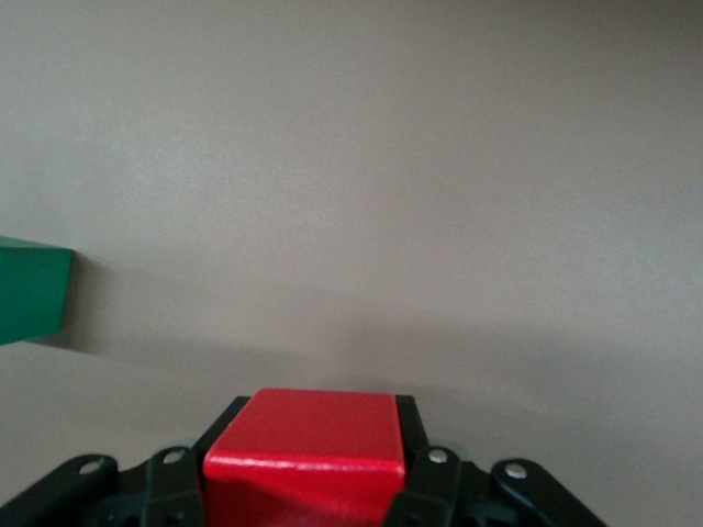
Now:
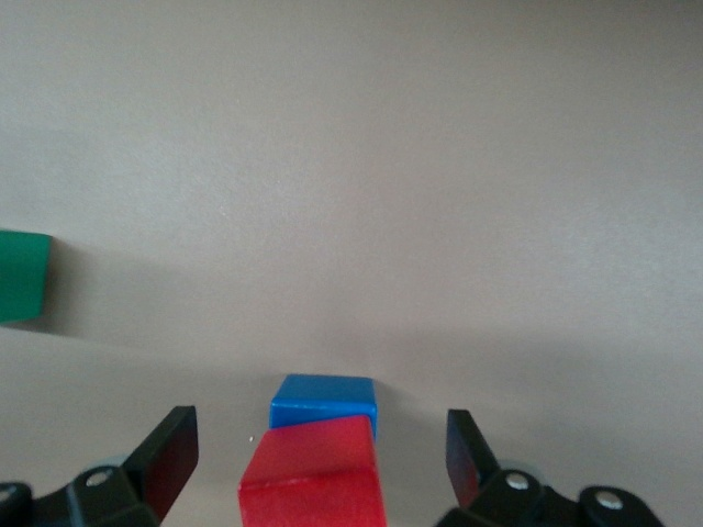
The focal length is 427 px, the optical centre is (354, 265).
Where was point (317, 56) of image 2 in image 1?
[350, 78]
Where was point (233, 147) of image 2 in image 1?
[261, 167]
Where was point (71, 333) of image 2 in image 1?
[89, 348]
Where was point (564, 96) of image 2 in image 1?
[600, 128]
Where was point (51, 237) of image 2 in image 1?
[73, 252]
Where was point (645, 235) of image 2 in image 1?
[678, 275]
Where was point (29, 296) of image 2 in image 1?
[49, 311]
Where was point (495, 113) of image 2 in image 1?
[530, 144]
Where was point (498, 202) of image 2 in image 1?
[528, 235]
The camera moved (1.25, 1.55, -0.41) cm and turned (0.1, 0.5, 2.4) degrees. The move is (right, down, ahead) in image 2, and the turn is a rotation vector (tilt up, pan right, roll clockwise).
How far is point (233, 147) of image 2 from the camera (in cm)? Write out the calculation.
In image 1: (261, 167)
Lens distortion: small
Corrected for the turn = (261, 167) rotated by (-0.1, -0.5, -2.4) degrees = (253, 172)
Shift in y = 172 - 147 = 25 px
Pixels from centre = 172 - 265 = -93 px
Depth = (focal length * move down - pixels from centre * move ahead) / shift = (427 * 1.55 - (-93) * (-0.41)) / 25 = (661.85 - 38.13) / 25 = 623.72 / 25 = 24.9 cm
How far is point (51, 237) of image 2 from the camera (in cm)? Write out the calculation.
In image 1: (73, 252)
Lens distortion: small
Corrected for the turn = (73, 252) rotated by (-0.1, -0.5, -2.4) degrees = (67, 265)
Shift in y = 265 - 237 = 28 px
Pixels from centre = 265 - 265 = 0 px
Depth = (focal length * move down - pixels from centre * move ahead) / shift = (427 * 1.55 - 0 * (-0.41)) / 28 = (661.85 - 0) / 28 = 661.85 / 28 = 23.6 cm
